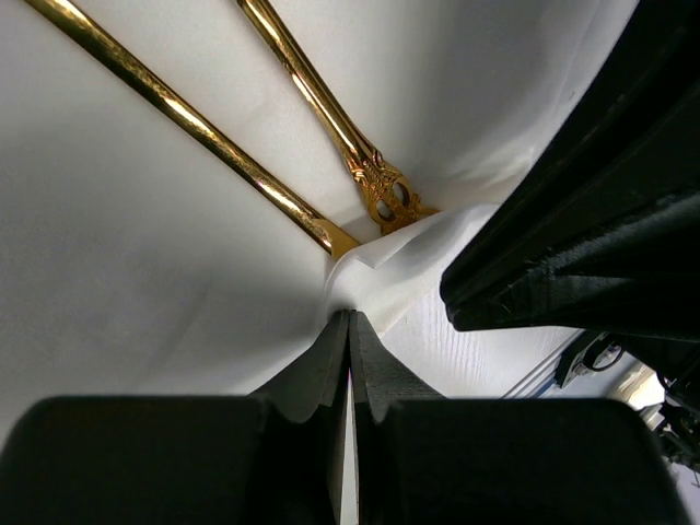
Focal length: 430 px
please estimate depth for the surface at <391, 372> Its depth is about 9 cm.
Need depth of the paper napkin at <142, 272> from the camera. Close to 10 cm.
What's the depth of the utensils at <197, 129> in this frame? 8 cm, roughly.
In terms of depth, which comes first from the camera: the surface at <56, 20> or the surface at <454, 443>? The surface at <454, 443>, by the look of it.
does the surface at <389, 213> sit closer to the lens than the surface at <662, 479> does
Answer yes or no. no
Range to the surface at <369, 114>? I'd estimate 11 cm.
